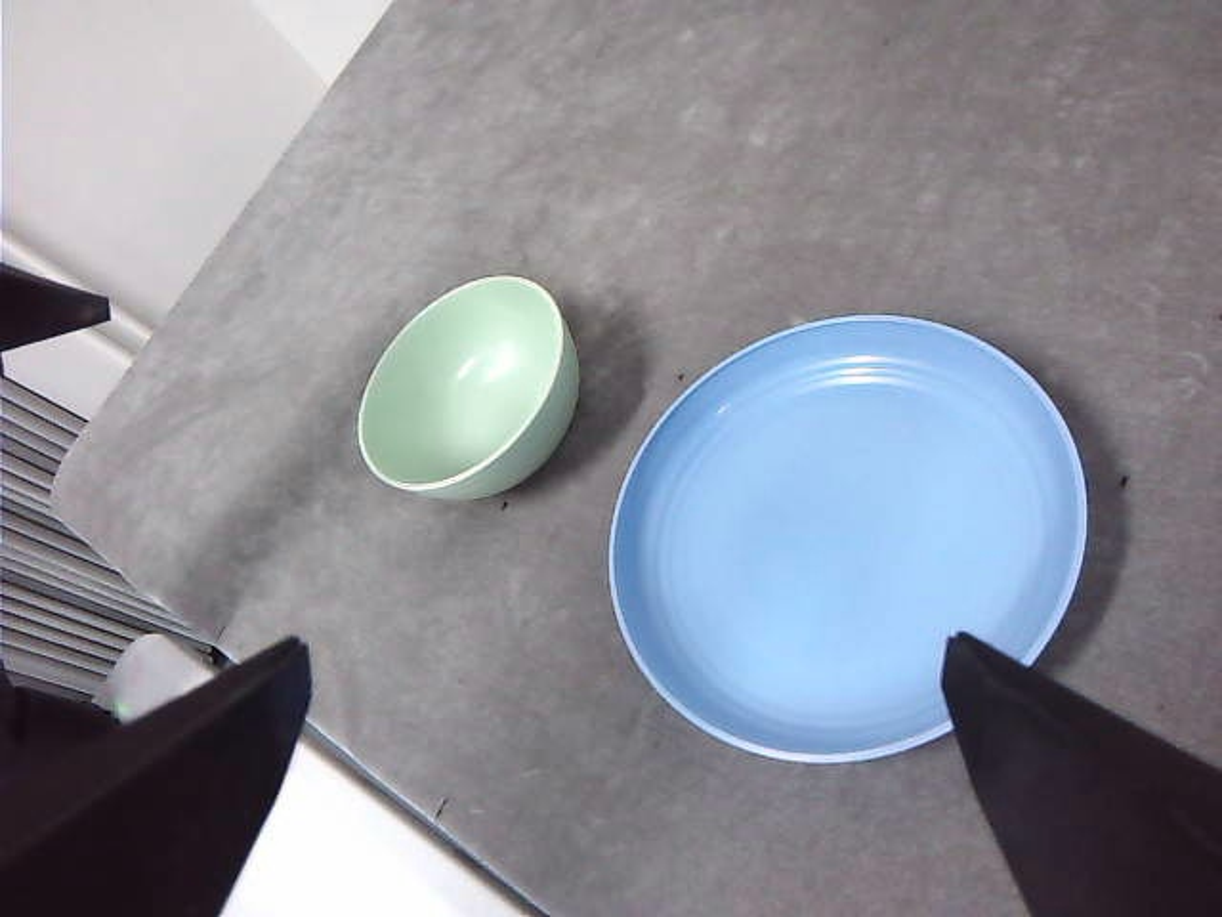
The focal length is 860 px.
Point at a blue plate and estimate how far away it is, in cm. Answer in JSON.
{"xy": [863, 491], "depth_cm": 37.7}
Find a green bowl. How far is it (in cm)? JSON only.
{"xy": [468, 402], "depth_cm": 53.6}
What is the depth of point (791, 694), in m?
0.350
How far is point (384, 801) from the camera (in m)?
0.427
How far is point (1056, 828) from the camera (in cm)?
9.5
